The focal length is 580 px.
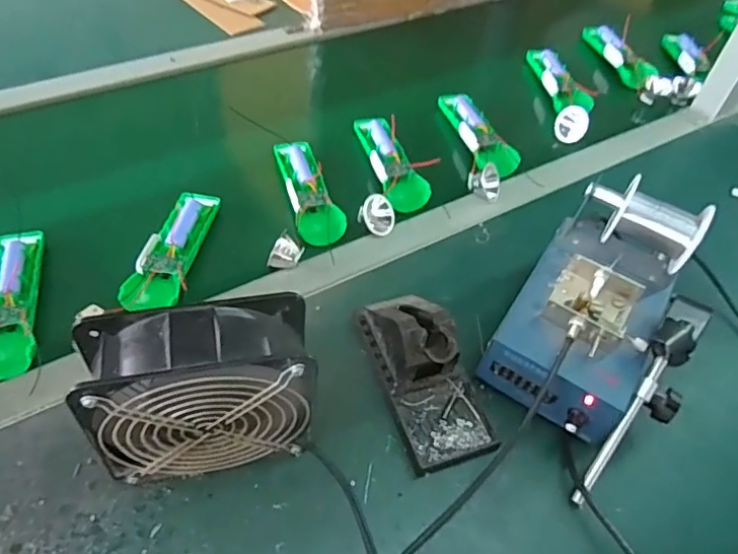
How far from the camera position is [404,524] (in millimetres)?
430

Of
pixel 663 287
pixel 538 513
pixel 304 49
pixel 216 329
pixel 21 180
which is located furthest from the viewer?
pixel 304 49

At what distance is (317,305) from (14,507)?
0.284 m

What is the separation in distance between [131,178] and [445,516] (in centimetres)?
49.8

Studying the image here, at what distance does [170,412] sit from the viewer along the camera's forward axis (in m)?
0.354

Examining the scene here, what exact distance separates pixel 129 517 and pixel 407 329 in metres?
0.247

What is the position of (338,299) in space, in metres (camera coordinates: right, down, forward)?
(-0.030, 0.022, 0.556)

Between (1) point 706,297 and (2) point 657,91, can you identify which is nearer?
(1) point 706,297

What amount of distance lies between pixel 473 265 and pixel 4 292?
439 millimetres

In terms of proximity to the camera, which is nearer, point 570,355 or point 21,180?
point 570,355

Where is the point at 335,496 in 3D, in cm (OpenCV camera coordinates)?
(-2.6, 16.6, 43.8)

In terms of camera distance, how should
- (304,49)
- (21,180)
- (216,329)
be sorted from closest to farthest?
(216,329), (21,180), (304,49)

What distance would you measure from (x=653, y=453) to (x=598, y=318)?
234 mm

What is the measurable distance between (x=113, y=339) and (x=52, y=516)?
0.150m

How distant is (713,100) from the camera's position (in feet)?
2.524

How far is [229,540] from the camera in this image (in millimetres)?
405

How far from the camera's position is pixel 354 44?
0.922 m

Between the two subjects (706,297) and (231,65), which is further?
(231,65)

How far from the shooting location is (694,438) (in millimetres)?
583

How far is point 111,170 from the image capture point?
65.1 centimetres

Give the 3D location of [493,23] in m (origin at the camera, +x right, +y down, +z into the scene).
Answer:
(0.213, -0.436, 1.005)

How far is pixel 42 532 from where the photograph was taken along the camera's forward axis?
0.389 meters

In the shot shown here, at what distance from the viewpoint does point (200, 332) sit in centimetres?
34.9
